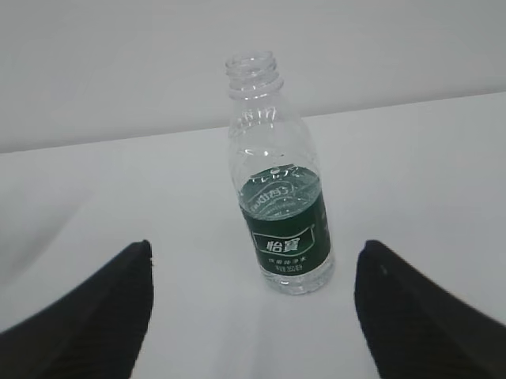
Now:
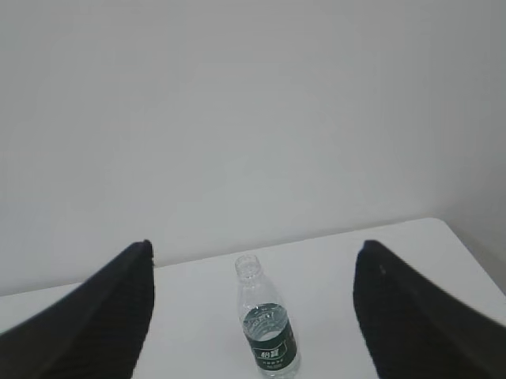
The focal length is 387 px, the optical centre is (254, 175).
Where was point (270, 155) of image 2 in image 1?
out of view
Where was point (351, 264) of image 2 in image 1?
[424, 141]
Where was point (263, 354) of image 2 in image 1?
[271, 244]
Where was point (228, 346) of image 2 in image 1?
[219, 236]
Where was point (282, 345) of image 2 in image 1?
[307, 233]
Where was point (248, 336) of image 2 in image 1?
[246, 212]
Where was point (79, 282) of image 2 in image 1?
[44, 150]
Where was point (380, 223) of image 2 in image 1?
[471, 95]
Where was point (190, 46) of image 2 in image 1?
out of view
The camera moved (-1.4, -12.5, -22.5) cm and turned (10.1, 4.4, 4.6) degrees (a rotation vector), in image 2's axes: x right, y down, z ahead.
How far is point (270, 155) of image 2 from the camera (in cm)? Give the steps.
In image 1: out of view, so can't triangulate
Estimated depth ≈ 67.7 cm
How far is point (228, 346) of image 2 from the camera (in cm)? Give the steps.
In image 1: (219, 236)
Lens distortion: small
With the camera's turn undone = (219, 236) rotated by (-10.1, -4.4, -4.6) degrees = (195, 314)
Parallax in x = 195 − 228 = -33 px
Pixels from centre = 195 − 254 = -59 px
Depth = (focal length × move right − pixels from centre × move ahead) / parallax = (387 × (-1.4) − (-59) × (-22.5)) / (-33) = (-541.8 − 1327.5) / (-33) = -1869.3 / (-33) = 56.6 cm
